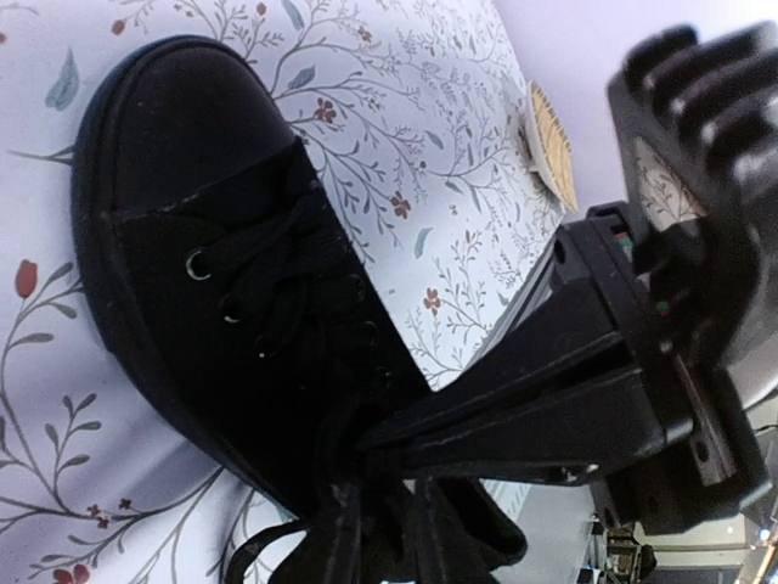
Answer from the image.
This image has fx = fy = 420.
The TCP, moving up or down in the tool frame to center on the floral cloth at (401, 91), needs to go 9.5 cm up.
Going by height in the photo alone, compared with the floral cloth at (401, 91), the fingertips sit lower.
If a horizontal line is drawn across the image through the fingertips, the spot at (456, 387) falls above it.
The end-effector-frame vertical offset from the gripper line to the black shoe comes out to 3.5 cm up.
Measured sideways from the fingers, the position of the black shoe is 4.2 cm to the left.
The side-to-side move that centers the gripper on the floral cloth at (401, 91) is 1.0 cm to the right.
